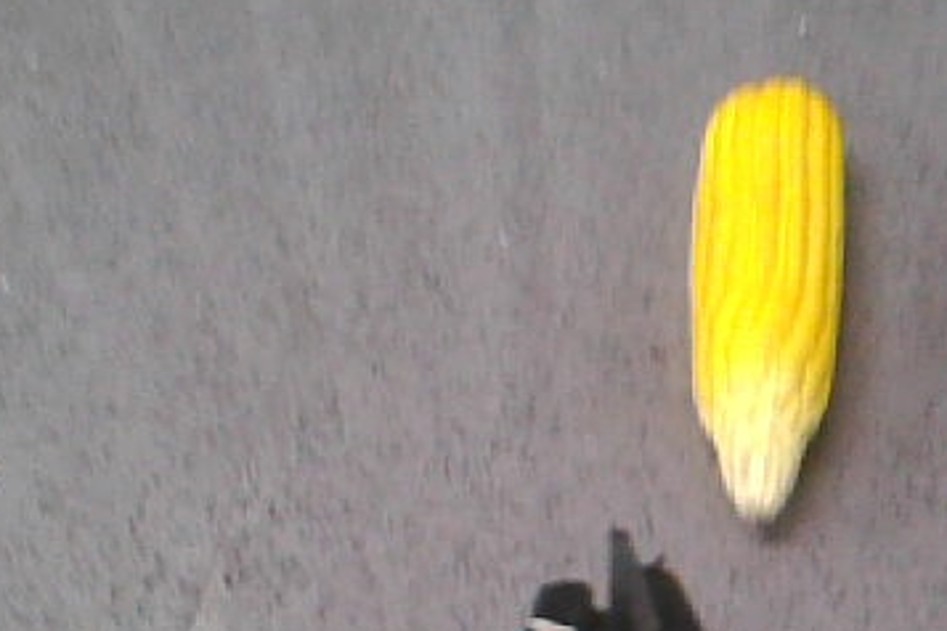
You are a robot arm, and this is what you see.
[INFO] width of the corn in scene: 5 centimeters
